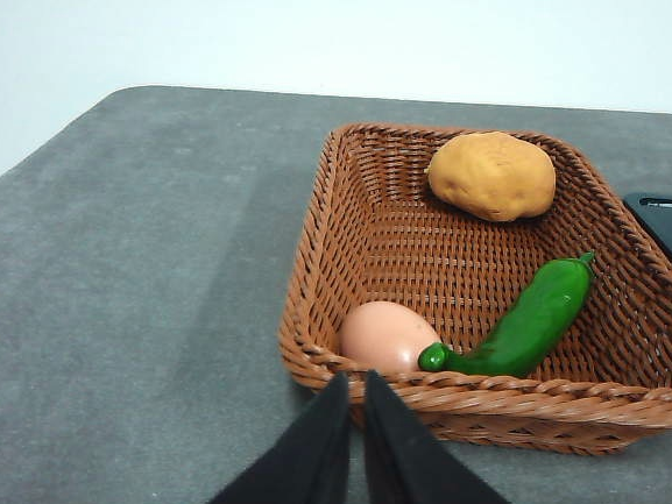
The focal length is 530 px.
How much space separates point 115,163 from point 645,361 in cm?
44.4

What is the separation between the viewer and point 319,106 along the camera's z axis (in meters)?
0.67

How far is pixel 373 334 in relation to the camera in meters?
0.24

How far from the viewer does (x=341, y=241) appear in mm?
313

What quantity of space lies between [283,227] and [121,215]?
123mm

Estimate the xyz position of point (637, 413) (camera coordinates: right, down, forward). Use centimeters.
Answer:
(10.8, 5.8, 18.5)

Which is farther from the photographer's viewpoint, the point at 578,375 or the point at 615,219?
the point at 615,219

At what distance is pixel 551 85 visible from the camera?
700 mm

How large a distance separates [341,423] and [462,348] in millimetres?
203

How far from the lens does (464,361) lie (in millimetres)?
250

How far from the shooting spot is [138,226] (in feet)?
1.31

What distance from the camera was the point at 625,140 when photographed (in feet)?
2.02

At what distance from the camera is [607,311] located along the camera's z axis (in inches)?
11.33

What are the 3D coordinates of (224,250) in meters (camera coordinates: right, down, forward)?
(-0.079, -0.001, 0.376)

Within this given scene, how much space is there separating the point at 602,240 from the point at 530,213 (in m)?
0.07

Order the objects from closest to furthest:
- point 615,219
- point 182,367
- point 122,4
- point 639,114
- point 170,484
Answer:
point 170,484 → point 182,367 → point 615,219 → point 122,4 → point 639,114

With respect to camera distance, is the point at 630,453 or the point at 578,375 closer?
the point at 630,453

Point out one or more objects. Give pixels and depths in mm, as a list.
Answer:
- egg [387, 335]: 239 mm
- orange fruit [490, 176]: 368 mm
- wicker basket [325, 235]: 284 mm
- green pepper [524, 325]: 266 mm
